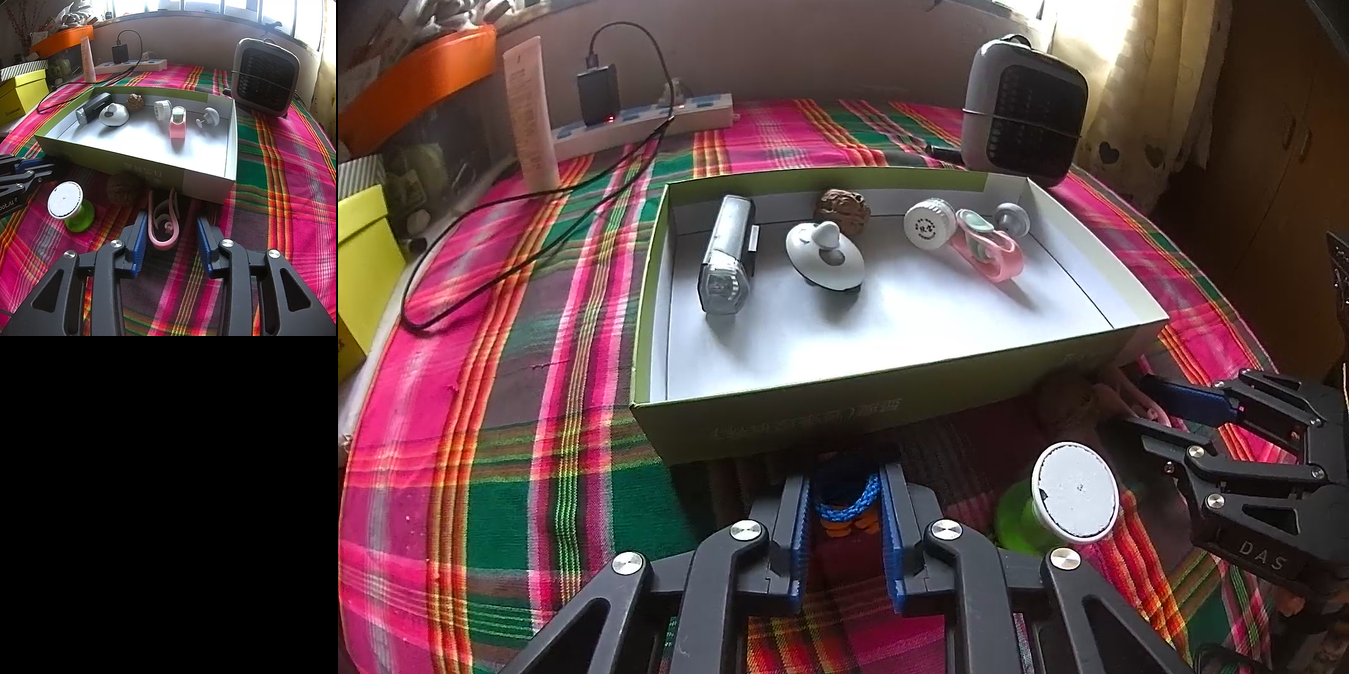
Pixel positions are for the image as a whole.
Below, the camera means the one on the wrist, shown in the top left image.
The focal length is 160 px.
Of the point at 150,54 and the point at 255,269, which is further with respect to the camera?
the point at 150,54

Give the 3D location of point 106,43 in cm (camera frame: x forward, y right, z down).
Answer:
(47.3, -25.8, -52.0)

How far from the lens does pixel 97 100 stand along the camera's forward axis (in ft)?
0.71

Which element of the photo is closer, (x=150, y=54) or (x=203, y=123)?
(x=203, y=123)

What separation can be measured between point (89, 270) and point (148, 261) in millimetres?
51

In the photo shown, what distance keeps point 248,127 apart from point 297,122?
161 millimetres

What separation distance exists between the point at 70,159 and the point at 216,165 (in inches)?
6.50

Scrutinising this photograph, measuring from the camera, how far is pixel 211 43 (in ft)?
1.36

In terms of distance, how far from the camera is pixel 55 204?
0.322 feet

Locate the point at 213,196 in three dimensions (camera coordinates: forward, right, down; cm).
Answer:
(12.4, 3.7, 2.3)

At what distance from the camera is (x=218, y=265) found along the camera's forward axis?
6.5cm

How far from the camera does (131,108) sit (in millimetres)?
218

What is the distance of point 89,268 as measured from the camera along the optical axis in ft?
0.20

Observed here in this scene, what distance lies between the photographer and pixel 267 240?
0.11m

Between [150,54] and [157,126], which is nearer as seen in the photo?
[157,126]

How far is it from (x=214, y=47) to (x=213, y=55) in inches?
1.26

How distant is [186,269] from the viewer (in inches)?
3.87
